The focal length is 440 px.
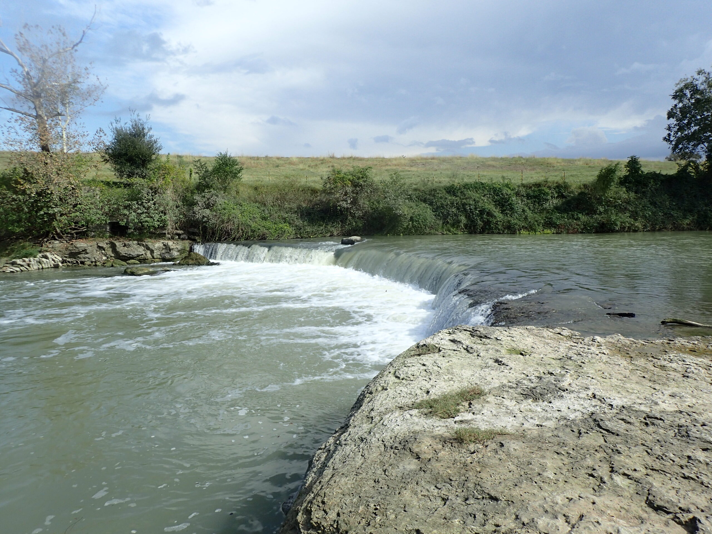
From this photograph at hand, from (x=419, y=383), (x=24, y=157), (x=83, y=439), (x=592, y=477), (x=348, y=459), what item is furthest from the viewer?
(x=24, y=157)

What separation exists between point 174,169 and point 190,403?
22.6 meters

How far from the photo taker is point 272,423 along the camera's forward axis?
4945 mm

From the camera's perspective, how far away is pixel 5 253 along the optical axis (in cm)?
1900

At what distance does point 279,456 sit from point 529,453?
2.50 meters

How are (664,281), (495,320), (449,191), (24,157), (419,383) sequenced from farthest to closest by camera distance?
(449,191), (24,157), (664,281), (495,320), (419,383)

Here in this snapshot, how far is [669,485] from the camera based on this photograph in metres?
2.31

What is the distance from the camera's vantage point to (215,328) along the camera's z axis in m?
8.88

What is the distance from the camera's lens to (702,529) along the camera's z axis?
1980 mm

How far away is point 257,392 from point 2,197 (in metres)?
20.1

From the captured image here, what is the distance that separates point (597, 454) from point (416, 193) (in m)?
26.1

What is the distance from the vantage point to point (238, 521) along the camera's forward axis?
338 cm

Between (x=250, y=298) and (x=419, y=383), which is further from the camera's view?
(x=250, y=298)

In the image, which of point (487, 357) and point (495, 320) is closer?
point (487, 357)

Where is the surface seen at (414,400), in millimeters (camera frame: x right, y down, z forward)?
(465, 1053, 3512)

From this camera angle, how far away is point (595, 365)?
405 cm

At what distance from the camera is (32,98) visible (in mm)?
23141

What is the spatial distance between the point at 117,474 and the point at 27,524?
72 cm

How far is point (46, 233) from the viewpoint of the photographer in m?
20.2

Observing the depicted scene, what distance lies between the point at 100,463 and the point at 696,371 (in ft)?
18.0

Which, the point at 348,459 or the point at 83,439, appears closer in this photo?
the point at 348,459

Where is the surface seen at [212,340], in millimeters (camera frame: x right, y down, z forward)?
(-2625, 1337, 8109)

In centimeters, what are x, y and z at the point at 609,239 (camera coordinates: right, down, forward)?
(1218, -134, 2138)
